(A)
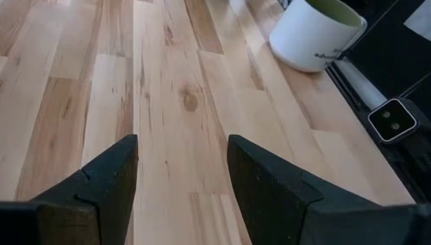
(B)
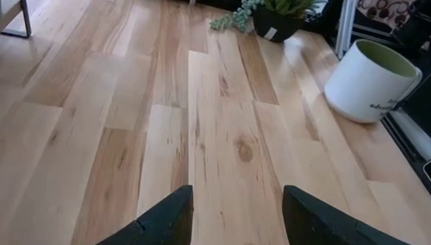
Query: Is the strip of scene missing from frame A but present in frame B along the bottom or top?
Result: top
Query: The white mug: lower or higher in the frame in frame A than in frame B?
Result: higher
